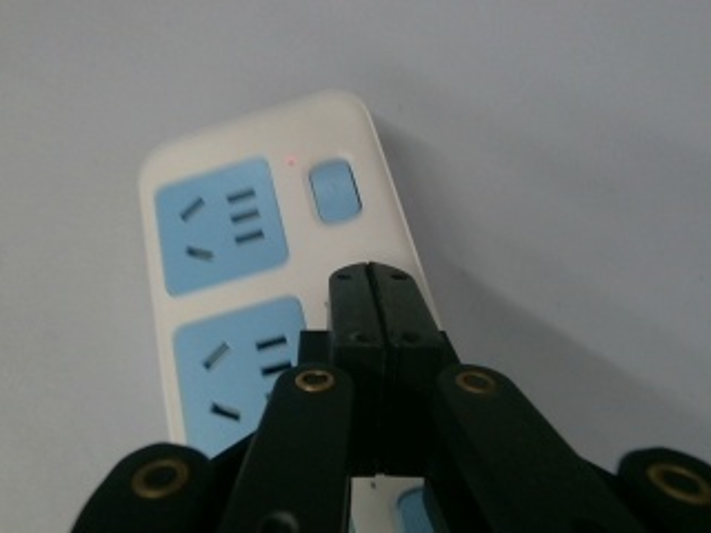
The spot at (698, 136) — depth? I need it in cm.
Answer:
15.4 cm
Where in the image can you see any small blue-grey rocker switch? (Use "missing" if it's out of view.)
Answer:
(336, 192)
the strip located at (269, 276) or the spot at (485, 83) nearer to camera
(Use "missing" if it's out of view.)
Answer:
the strip located at (269, 276)
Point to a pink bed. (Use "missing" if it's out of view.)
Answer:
missing
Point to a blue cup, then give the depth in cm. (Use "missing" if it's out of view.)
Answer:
missing
